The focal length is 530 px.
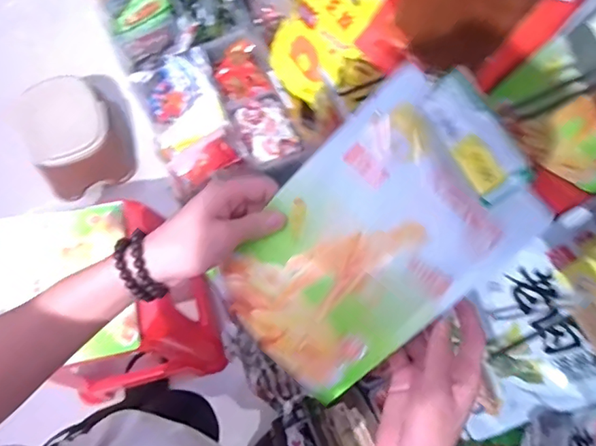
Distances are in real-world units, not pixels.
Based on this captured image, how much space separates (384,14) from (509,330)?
16.98 inches

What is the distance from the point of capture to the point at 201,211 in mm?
420

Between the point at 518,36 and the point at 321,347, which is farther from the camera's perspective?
the point at 518,36

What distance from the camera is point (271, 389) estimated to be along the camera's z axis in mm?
1223

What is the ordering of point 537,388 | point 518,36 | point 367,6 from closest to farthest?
point 518,36 → point 537,388 → point 367,6

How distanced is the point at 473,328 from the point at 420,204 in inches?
4.95

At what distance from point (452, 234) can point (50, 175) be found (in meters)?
1.543

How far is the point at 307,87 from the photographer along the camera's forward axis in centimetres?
91.9

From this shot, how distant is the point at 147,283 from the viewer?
0.421m

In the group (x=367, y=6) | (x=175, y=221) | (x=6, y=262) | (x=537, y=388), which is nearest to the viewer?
(x=175, y=221)

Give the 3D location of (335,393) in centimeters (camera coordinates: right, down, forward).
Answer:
(3.2, 14.6, 45.6)

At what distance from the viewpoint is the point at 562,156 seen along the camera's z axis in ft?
1.990

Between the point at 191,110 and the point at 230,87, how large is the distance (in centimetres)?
13.0

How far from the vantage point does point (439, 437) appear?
41.1 centimetres

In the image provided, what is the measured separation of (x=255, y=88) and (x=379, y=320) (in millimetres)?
1095

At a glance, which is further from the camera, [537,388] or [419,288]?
[537,388]

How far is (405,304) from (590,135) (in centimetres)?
29.7

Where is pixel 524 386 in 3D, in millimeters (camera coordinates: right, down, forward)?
(287, 208, 678)

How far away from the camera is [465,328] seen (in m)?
0.461

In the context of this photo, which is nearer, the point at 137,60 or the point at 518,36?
the point at 518,36

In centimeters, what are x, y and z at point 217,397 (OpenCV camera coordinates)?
(-22.0, 47.6, 145.9)

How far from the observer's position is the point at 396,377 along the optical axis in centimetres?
47.9

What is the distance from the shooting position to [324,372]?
44.9 centimetres
